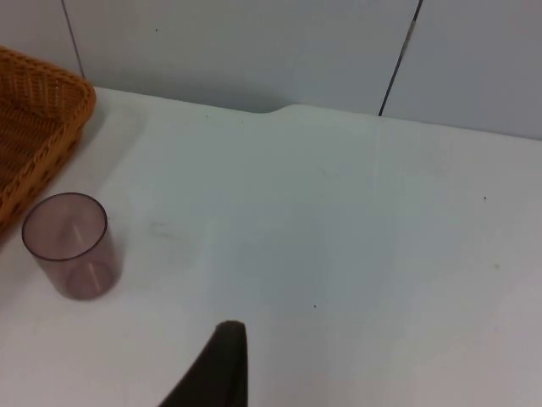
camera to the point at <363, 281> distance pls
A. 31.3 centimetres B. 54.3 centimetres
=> B. 54.3 centimetres
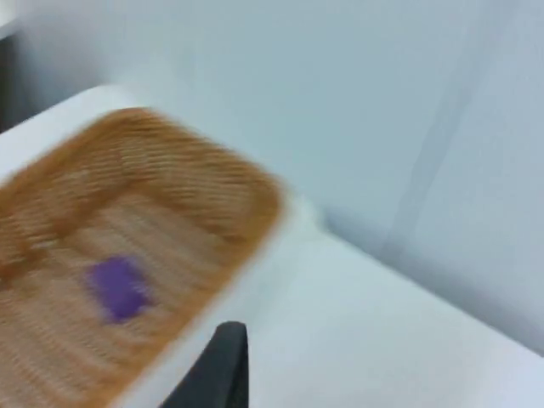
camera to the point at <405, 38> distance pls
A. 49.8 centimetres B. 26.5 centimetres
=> A. 49.8 centimetres
